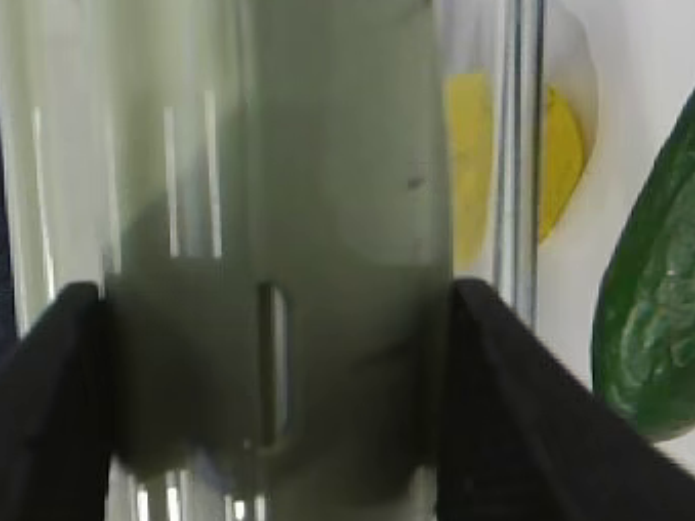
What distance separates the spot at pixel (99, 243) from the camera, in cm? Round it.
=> Approx. 11 centimeters
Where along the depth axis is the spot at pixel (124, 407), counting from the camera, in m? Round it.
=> Approx. 0.11 meters
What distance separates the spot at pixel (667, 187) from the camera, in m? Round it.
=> Approx. 0.22 meters
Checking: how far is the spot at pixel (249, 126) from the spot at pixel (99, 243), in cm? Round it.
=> Approx. 3 centimeters
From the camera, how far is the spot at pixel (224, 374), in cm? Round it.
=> Approx. 10 centimeters
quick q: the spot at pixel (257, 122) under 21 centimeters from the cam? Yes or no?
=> Yes
